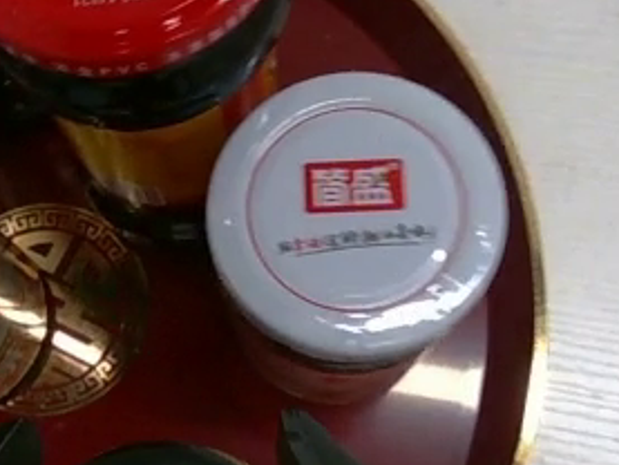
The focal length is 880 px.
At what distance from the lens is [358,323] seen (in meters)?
0.180

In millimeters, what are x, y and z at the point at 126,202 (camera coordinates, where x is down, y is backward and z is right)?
(-8, -240, -51)

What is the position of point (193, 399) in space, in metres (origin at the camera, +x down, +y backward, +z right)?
(0.051, -0.267, -0.036)

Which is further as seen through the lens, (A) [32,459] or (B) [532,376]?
(B) [532,376]

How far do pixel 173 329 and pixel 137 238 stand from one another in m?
0.031

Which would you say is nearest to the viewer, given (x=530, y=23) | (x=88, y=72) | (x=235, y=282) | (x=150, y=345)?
(x=88, y=72)

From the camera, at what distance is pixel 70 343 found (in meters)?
0.270

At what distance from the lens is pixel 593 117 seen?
302mm

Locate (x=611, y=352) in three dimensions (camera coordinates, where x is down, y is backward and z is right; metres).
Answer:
(0.037, -0.279, 0.091)

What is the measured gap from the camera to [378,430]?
26.5cm

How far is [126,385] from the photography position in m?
0.268

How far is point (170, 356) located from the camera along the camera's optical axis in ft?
0.889

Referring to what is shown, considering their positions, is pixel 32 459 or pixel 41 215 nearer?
pixel 32 459

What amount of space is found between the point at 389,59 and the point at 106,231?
0.109m

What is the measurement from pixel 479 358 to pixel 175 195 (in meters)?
0.106

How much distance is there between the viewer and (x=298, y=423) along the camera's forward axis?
138mm

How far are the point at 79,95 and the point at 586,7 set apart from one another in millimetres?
203

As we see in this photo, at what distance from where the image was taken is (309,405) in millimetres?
266

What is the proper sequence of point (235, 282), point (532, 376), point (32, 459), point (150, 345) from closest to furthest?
point (32, 459)
point (235, 282)
point (532, 376)
point (150, 345)

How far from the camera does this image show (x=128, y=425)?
10.39 inches

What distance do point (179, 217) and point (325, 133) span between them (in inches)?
2.82

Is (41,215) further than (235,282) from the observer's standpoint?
Yes
